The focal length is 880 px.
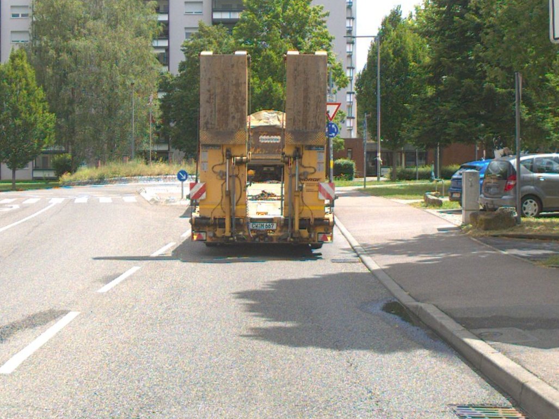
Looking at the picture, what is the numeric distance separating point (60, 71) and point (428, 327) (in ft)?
237

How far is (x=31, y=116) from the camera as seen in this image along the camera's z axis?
2643 inches

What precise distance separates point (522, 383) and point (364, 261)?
9045 mm

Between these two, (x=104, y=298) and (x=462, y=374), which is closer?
(x=462, y=374)

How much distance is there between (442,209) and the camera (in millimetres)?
26649

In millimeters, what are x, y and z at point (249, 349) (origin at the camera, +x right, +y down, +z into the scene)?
(-263, 1165, 7766)

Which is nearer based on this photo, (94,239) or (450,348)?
(450,348)

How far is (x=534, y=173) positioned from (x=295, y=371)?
16.7 metres

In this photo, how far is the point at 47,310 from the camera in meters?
9.44

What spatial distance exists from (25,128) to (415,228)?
177ft

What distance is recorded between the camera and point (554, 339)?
7.63m

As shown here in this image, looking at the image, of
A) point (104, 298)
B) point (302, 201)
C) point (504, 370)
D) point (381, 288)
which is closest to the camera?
point (504, 370)

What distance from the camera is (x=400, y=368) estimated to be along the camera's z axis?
714 cm

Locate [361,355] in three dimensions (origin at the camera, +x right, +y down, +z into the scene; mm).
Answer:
(689, 1183, 7593)

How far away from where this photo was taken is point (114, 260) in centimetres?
1447

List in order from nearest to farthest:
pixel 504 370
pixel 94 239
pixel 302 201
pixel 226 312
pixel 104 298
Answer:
1. pixel 504 370
2. pixel 226 312
3. pixel 104 298
4. pixel 302 201
5. pixel 94 239

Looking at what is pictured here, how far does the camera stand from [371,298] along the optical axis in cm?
1120

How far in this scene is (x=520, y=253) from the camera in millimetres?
14986

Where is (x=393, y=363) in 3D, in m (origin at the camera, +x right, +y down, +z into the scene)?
(0.92, 1.19, 7.24)

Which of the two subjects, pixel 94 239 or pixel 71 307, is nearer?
pixel 71 307

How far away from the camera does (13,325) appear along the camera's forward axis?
8.47 m

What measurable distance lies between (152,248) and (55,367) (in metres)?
10.0

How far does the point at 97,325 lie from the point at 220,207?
6.83 metres
